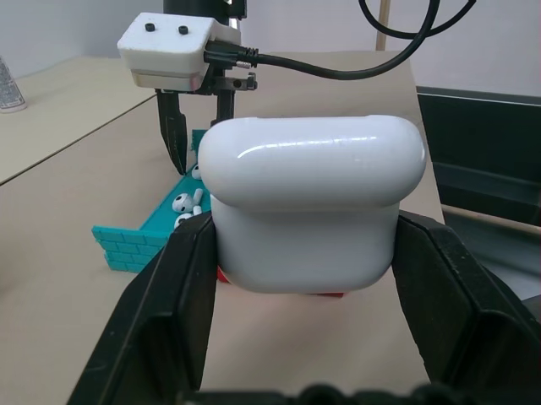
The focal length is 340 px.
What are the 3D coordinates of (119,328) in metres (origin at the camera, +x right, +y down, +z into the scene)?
(-0.027, 0.022, 0.059)

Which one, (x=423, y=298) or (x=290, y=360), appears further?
(x=290, y=360)

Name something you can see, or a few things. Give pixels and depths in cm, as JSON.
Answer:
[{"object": "white case", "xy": [314, 198], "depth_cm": 7.1}]

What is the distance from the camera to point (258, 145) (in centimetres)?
6.9

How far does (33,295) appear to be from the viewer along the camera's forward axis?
0.605 ft

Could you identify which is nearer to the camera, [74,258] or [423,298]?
[423,298]

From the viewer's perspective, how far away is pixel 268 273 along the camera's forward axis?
0.088 metres

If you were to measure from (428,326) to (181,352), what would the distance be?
52 mm

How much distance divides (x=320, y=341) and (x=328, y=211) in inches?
3.53

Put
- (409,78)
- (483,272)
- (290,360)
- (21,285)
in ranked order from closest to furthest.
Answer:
(483,272) < (290,360) < (21,285) < (409,78)

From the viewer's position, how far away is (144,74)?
0.182 meters

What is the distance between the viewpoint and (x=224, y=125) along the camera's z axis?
7.4 cm

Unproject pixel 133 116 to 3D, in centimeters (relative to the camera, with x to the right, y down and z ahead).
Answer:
(-17.5, -11.6, 42.6)

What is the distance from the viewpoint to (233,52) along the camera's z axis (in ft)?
0.619

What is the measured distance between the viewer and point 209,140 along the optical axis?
72 millimetres

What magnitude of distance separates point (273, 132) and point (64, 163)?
0.328 metres

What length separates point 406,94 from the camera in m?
0.419
